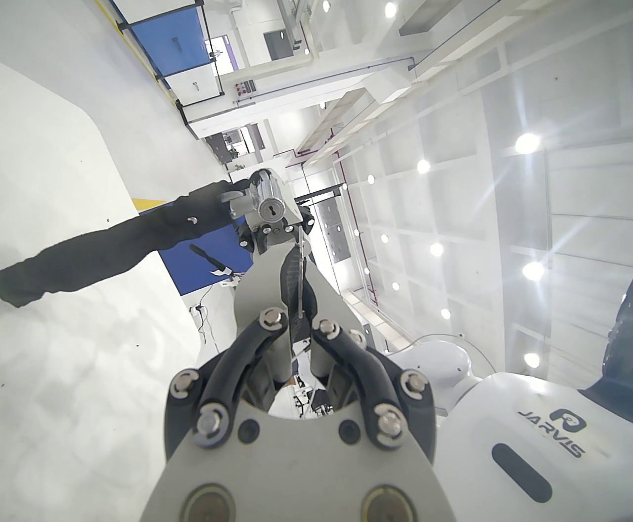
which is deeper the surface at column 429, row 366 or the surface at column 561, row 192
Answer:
the surface at column 561, row 192
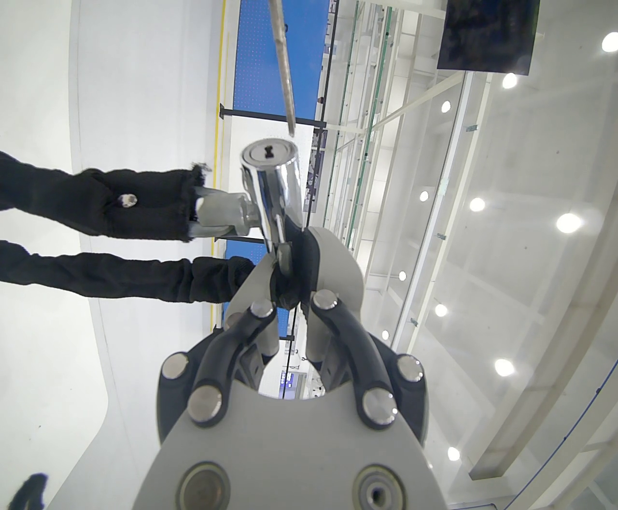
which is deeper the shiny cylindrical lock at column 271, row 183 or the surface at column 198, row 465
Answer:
the shiny cylindrical lock at column 271, row 183
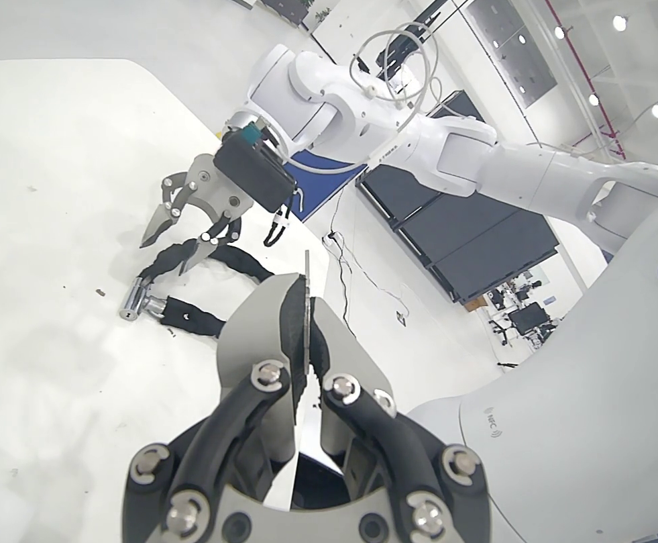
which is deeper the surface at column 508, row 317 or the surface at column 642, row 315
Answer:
the surface at column 508, row 317
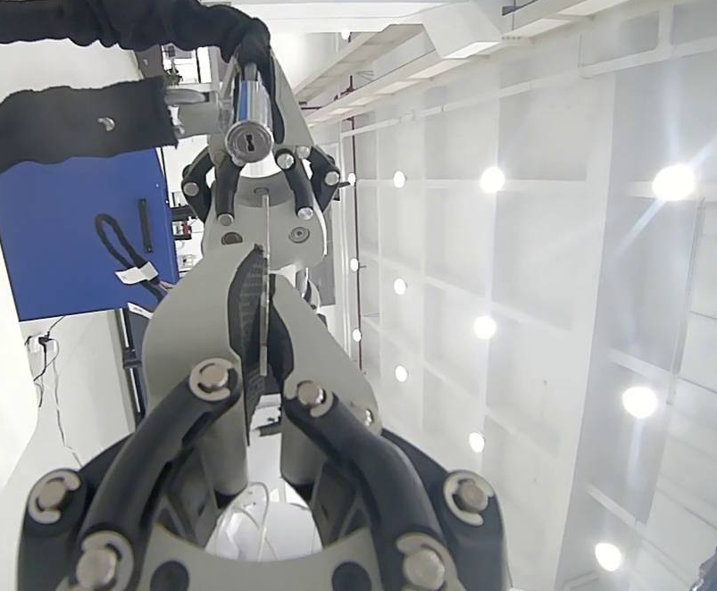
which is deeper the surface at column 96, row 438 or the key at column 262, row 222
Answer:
the surface at column 96, row 438
